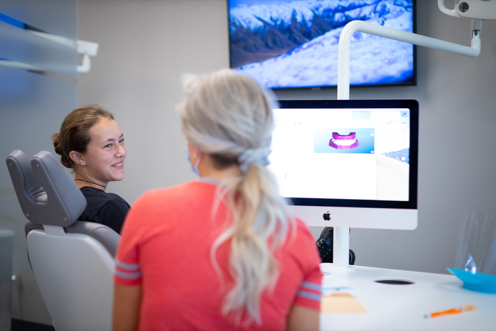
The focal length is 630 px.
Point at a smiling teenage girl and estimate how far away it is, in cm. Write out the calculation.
Location: (94, 161)
Opposite edges: (81, 107), (118, 232)
Size in pixels = sqrt((118 - 81)^2 + (232 - 107)^2) = 130 px
True size ≈ 40.2 cm
Depth = focal length * true size / size in pixels = 630 * 40.2 / 130 = 194.8 cm
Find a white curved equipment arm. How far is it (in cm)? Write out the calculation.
Location: (345, 91)
Opposite edges: (333, 264), (440, 0)
Size in pixels = sqrt((440 - 333)^2 + (264 - 0)^2) = 285 px
True size ≈ 85.2 cm
Depth = focal length * true size / size in pixels = 630 * 85.2 / 285 = 188.3 cm
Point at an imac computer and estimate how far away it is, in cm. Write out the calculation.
Location: (348, 162)
Opposite edges: (272, 138), (415, 183)
Size in pixels = sqrt((415 - 272)^2 + (183 - 138)^2) = 150 px
True size ≈ 41.9 cm
Depth = focal length * true size / size in pixels = 630 * 41.9 / 150 = 176.0 cm
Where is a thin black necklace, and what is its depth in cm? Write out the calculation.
Location: (91, 182)
Opposite edges: (74, 179), (106, 186)
Size in pixels = sqrt((106 - 74)^2 + (186 - 179)^2) = 33 px
True size ≈ 10.3 cm
Depth = focal length * true size / size in pixels = 630 * 10.3 / 33 = 196.6 cm
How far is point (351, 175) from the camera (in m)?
1.759
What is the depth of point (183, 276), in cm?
119.2
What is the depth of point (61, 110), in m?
2.327
